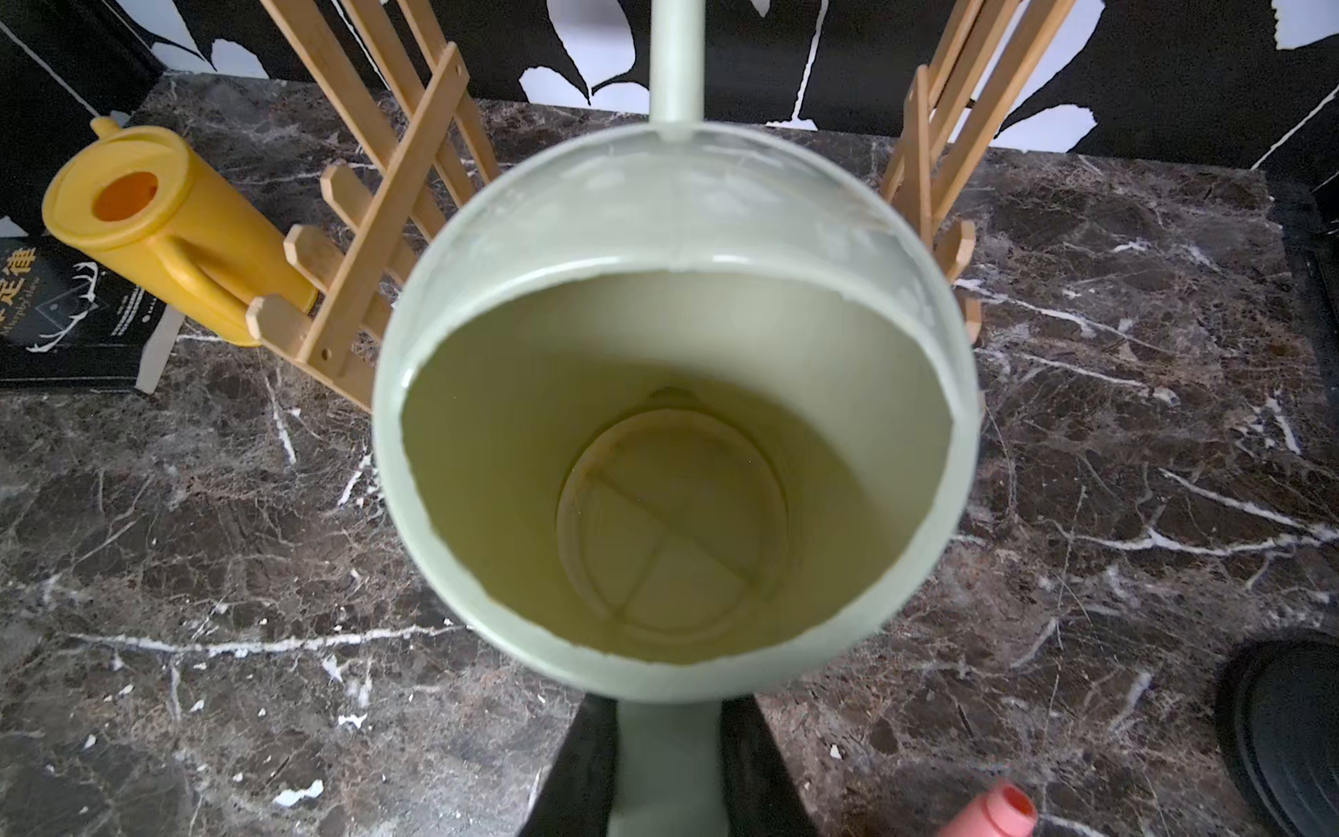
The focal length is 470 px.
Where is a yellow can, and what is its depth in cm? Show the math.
Position in the image: (137, 204)
Edges: (152, 293), (222, 177)
Apparent size = sqrt((222 - 152)^2 + (293 - 177)^2) = 135 px
Real size: about 8.8 cm
Depth = focal length * real size / apparent size = 470 * 8.8 / 135 = 30.6 cm
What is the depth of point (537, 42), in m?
0.435
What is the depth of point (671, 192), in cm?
7.6
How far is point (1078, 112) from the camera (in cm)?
39.7
